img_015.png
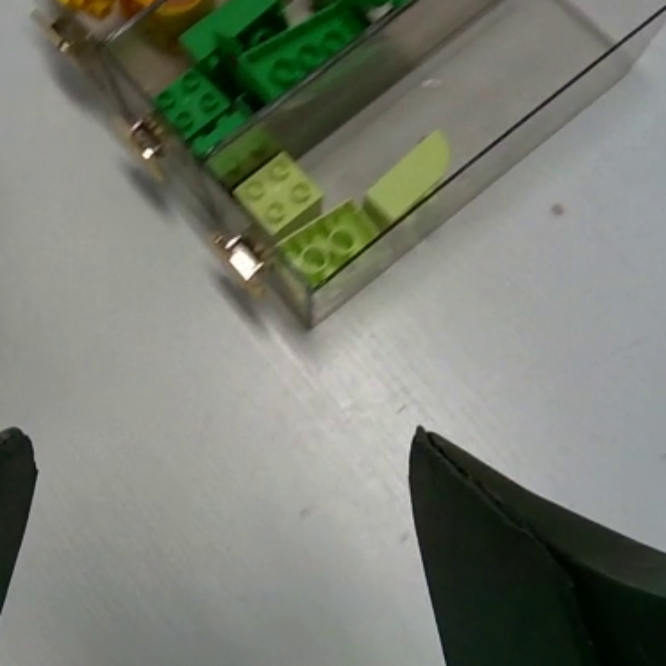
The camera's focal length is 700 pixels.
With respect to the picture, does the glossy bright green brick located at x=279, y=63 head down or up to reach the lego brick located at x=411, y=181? Down.
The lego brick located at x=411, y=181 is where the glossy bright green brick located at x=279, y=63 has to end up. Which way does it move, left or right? Right.
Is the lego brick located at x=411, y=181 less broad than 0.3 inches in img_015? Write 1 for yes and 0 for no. 0
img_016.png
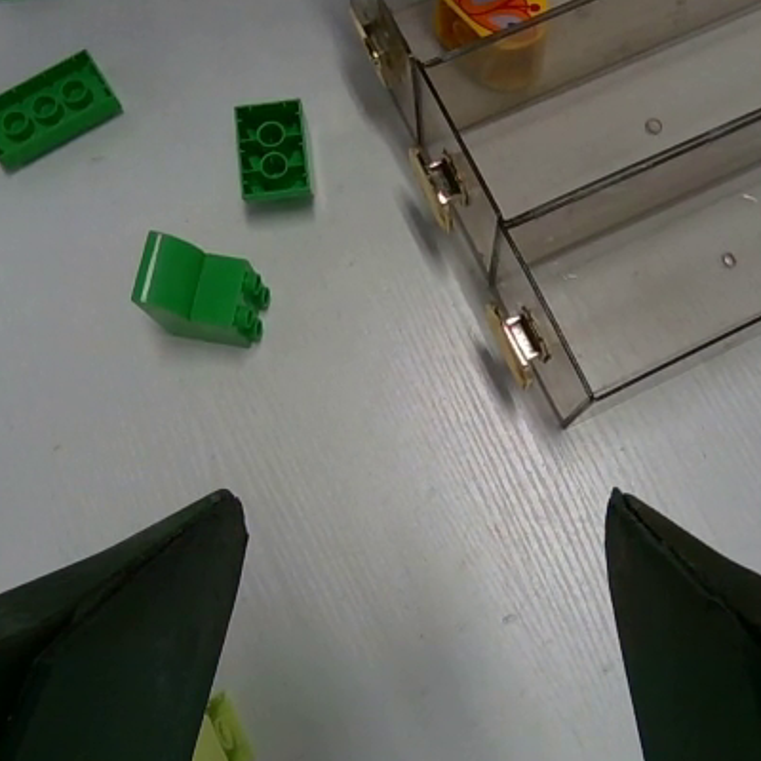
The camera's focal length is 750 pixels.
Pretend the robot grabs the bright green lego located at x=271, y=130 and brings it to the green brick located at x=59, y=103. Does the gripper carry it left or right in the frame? Left.
